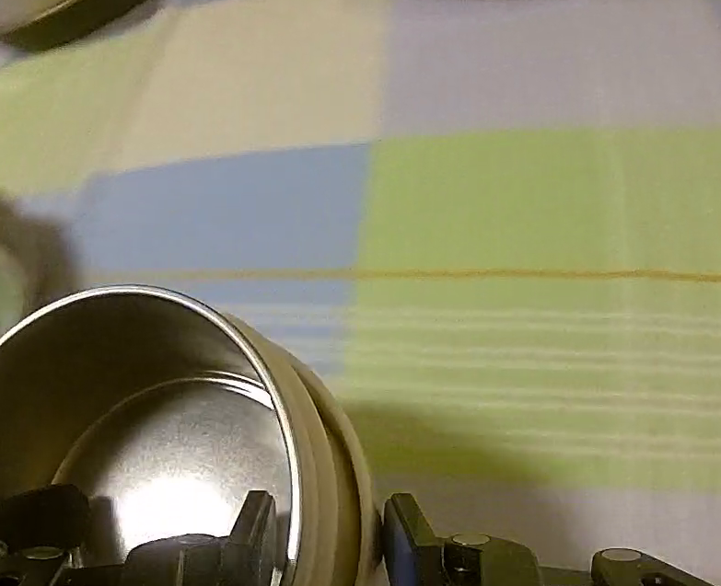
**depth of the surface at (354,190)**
29.7 centimetres.

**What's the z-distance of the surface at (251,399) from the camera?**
16.9 centimetres.

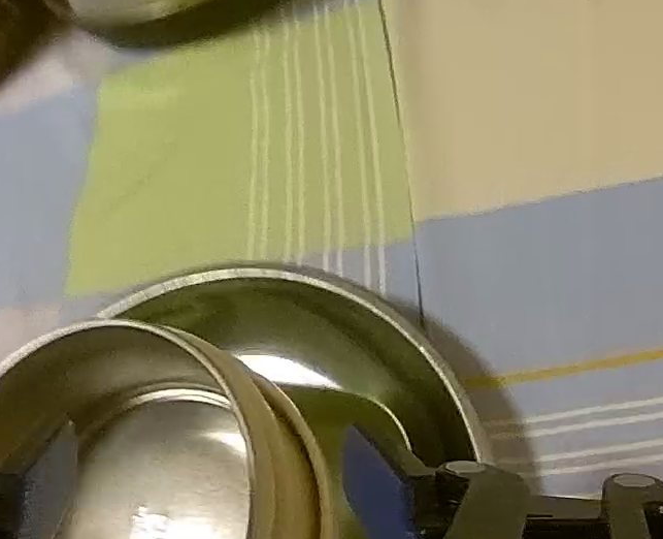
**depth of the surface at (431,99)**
34.3 centimetres.

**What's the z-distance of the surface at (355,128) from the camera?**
35.2 centimetres.

